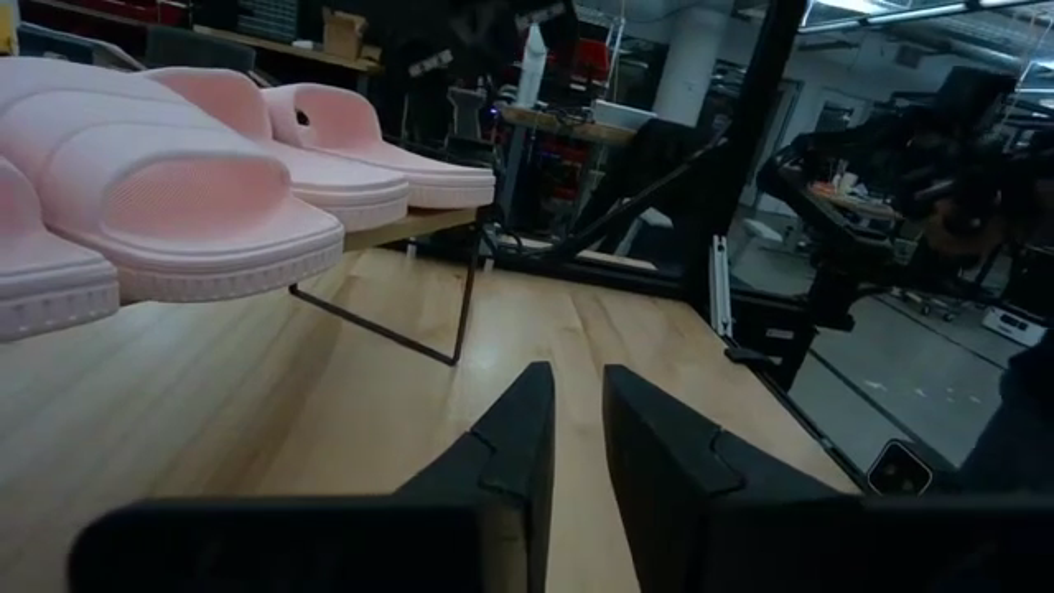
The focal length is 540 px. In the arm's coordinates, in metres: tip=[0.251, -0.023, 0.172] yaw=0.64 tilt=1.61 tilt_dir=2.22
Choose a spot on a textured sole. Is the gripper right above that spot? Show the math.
Textured sole: at (35, 313)
Where the gripper would land: below the image
Offset right in the image ≈ -0.141 m
Offset up in the image ≈ 0.035 m
Image right, in the arm's axes = (cos(yaw), sin(yaw)) = (cos(0.64), sin(0.64)) = (0.802, 0.597)
Image up, in the arm's axes = (-sin(yaw), cos(yaw)) = (-0.597, 0.802)
Move = offset right * image right + offset up * image up = -0.141 * (0.802, 0.597) + 0.035 * (-0.597, 0.802) = (-0.134, -0.056) m
Goal = tip + move = (0.251, -0.023) + (-0.134, -0.056) = (0.117, -0.079) m
Length of the move = sqrt((-0.134)^2 + (-0.056)^2) = 0.145 m
Lined up (within 0.02 m)? 0.145 >= 0.02, so no
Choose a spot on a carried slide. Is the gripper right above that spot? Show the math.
Carried slide: at (356, 190)
Where the gripper would land: below the image
Offset right in the image ≈ -0.104 m
Offset up in the image ≈ 0.182 m
Image right, in the arm's axes = (cos(yaw), sin(yaw)) = (cos(0.64), sin(0.64)) = (0.802, 0.597)
Image up, in the arm's axes = (-sin(yaw), cos(yaw)) = (-0.597, 0.802)
Move = offset right * image right + offset up * image up = -0.104 * (0.802, 0.597) + 0.182 * (-0.597, 0.802) = (-0.192, 0.084) m
Goal = tip + move = (0.251, -0.023) + (-0.192, 0.084) = (0.059, 0.061) m
Length of the move = sqrt((-0.192)^2 + 0.084^2) = 0.210 m
Lined up (within 0.02 m)? 0.210 >= 0.02, so no
